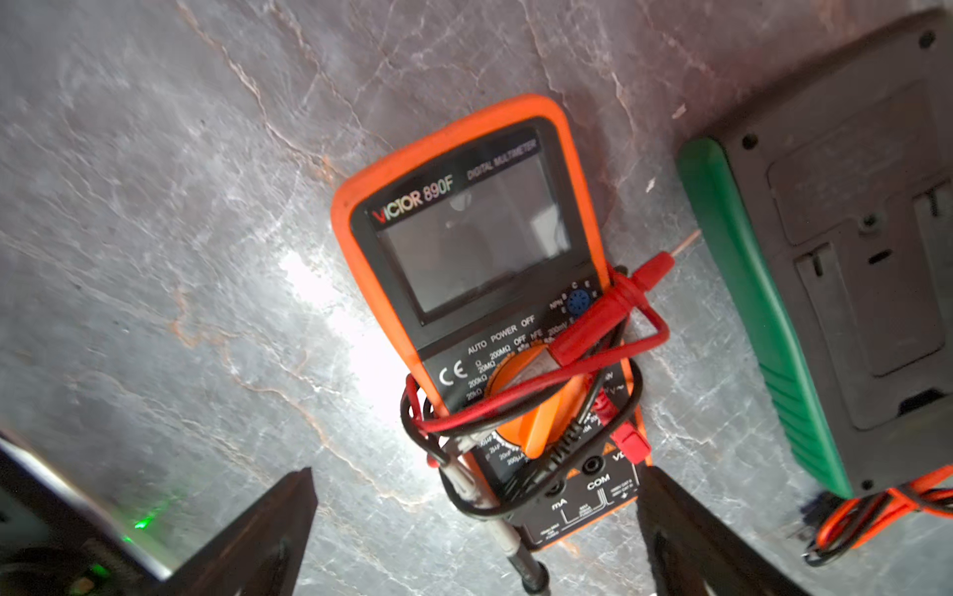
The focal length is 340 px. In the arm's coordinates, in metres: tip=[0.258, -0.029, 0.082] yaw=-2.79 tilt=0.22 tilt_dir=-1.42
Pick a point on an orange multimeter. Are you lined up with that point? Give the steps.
Orange multimeter: pixel (463, 249)
Going straight down, the gripper lands at: (470, 421)
Gap right in the picture ~ -0.002 m
Gap up in the picture ~ 0.058 m
Picture right, in the arm's axes = (cos(yaw), sin(yaw)) = (cos(-2.79), sin(-2.79)) = (-0.939, -0.344)
Picture up, in the arm's axes = (-sin(yaw), cos(yaw)) = (0.344, -0.939)
Move = gap right * picture right + gap up * picture up = -0.002 * (-0.939, -0.344) + 0.058 * (0.344, -0.939) = (0.022, -0.054) m
Target = tip + move = (0.258, -0.029) + (0.022, -0.054) = (0.280, -0.083) m
Length of the move = sqrt(0.022**2 + (-0.054)**2) = 0.058 m
Lined up (within 0.02 m)? 0.058 >= 0.02, so no
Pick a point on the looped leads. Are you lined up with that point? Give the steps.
Looped leads: pixel (541, 383)
Going straight down, the gripper lands at: (470, 421)
Gap right in the picture ~ 0.024 m
Gap up in the picture ~ 0.017 m
Picture right, in the arm's axes = (cos(yaw), sin(yaw)) = (cos(-2.79), sin(-2.79)) = (-0.939, -0.344)
Picture up, in the arm's axes = (-sin(yaw), cos(yaw)) = (0.344, -0.939)
Move = gap right * picture right + gap up * picture up = 0.024 * (-0.939, -0.344) + 0.017 * (0.344, -0.939) = (-0.017, -0.024) m
Target = tip + move = (0.258, -0.029) + (-0.017, -0.024) = (0.241, -0.053) m
Length of the move = sqrt((-0.017)**2 + (-0.024)**2) = 0.029 m
Lined up (within 0.02 m)? 0.029 >= 0.02, so no
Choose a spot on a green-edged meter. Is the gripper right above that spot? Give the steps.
Green-edged meter: pixel (851, 259)
Going straight down, the gripper lands at: (470, 421)
Gap right in the picture ~ 0.142 m
Gap up in the picture ~ 0.053 m
Picture right, in the arm's axes = (cos(yaw), sin(yaw)) = (cos(-2.79), sin(-2.79)) = (-0.939, -0.344)
Picture up, in the arm's axes = (-sin(yaw), cos(yaw)) = (0.344, -0.939)
Move = gap right * picture right + gap up * picture up = 0.142 * (-0.939, -0.344) + 0.053 * (0.344, -0.939) = (-0.115, -0.099) m
Target = tip + move = (0.258, -0.029) + (-0.115, -0.099) = (0.143, -0.128) m
Length of the move = sqrt((-0.115)**2 + (-0.099)**2) = 0.152 m
Lined up (within 0.02 m)? 0.152 >= 0.02, so no
